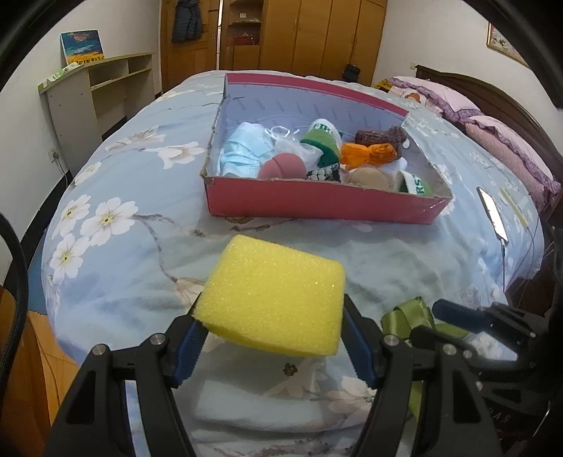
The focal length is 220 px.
Along the camera's viewing axis, point column 375, row 240 is 0.19 m out.
Point column 249, row 413 sits 0.10 m from the camera.
When point column 322, row 222 and point column 153, row 97 are compared by camera distance, the farther is point column 153, row 97.
The depth at point column 349, row 160 is 0.22 m.
